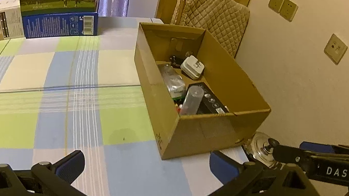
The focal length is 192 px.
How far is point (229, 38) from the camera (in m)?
0.932
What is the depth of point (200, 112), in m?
0.394
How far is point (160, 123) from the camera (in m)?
0.368
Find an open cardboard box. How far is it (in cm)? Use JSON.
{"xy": [207, 133], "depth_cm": 33.0}
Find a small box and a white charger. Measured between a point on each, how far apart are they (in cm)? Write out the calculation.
Small box: pixel (2, 20), depth: about 50.4 cm
White charger: pixel (193, 67), depth: about 54.8 cm
Gap in the image plane: about 69.6 cm
Depth gap = 54.8 - 50.4 = 4.4 cm
Straight-line distance = sqrt(gap in the image plane^2 + depth gap^2) = sqrt(69.6^2 + 4.4^2) = 69.7 cm
